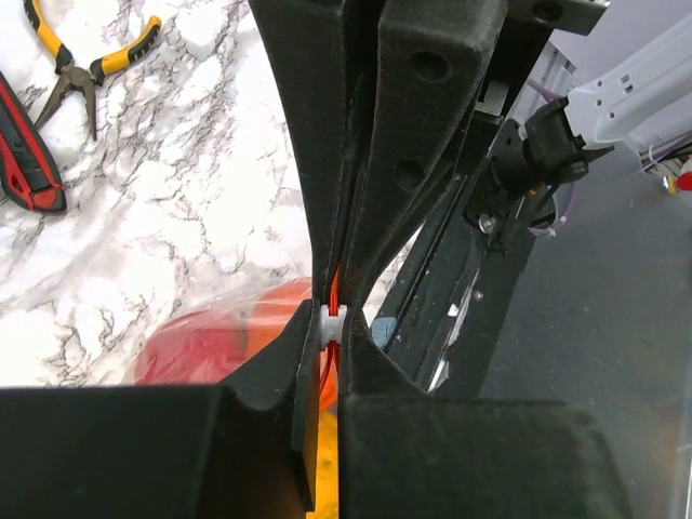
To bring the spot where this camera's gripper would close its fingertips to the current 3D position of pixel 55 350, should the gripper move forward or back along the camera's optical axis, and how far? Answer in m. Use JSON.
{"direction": "forward", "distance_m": 0.180}

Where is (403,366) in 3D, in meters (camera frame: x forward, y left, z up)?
(0.456, -0.059, -0.109)

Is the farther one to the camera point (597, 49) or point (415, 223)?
point (597, 49)

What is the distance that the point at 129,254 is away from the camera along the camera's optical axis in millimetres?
369

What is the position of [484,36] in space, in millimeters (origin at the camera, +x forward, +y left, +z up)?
(76, -25, 42)

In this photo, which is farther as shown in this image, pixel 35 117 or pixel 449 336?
pixel 449 336

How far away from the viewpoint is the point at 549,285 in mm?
576

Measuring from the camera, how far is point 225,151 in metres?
0.429

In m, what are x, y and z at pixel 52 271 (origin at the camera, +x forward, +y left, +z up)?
(0.341, 0.241, -0.006)

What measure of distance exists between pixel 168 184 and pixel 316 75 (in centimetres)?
34.5

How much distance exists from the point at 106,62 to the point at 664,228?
0.850 metres

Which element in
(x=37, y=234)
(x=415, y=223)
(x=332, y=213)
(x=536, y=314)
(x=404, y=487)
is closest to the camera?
(x=404, y=487)

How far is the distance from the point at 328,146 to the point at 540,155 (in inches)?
17.73

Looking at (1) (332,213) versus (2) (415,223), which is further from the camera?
(2) (415,223)

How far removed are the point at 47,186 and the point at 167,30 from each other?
211 mm

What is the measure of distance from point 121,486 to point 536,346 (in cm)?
57.9

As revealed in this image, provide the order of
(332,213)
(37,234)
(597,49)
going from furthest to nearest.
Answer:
(597,49)
(37,234)
(332,213)

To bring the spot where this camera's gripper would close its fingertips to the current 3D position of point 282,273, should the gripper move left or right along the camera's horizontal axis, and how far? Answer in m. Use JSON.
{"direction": "left", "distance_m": 0.060}

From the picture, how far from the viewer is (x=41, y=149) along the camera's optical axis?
0.344m

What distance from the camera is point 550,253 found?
59.2 centimetres

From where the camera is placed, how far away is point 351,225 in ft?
0.425

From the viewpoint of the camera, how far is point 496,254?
1.802 ft

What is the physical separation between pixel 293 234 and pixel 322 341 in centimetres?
34.0

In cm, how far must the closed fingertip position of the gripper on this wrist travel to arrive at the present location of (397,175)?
5.9

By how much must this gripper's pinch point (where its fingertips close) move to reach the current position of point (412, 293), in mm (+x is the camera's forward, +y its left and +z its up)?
(336, -79, -14)

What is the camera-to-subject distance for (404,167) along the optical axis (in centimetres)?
11.2

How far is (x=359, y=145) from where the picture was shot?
0.115 metres
